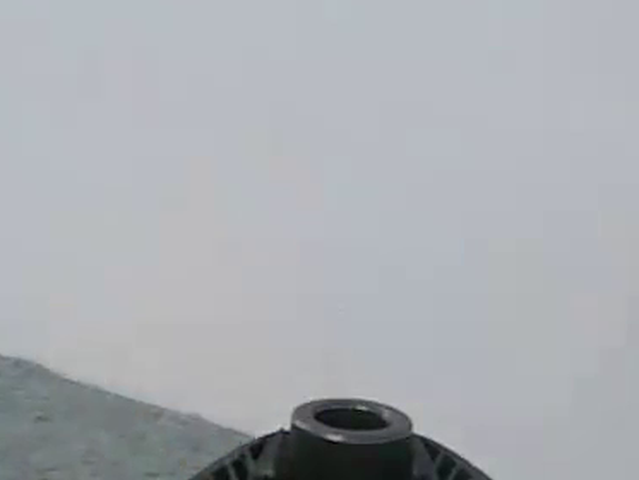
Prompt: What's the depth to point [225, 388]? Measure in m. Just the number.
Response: 0.419

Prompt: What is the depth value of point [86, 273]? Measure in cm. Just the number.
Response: 43.9

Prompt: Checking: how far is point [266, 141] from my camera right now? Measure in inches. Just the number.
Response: 15.5

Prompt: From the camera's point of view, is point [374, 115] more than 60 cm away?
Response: no

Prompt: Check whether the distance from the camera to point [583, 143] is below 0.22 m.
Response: no

